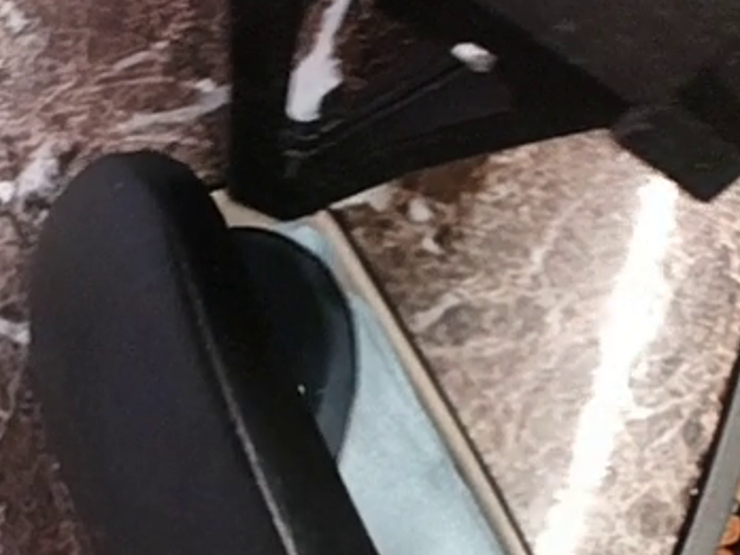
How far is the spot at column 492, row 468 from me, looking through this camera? 15 centimeters
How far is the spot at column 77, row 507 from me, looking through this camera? 12 centimeters
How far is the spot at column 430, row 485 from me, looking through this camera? 14 centimeters
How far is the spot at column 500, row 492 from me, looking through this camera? 15 centimeters
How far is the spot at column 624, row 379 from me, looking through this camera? 15 centimeters
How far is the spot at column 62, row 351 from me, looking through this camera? 12 centimeters
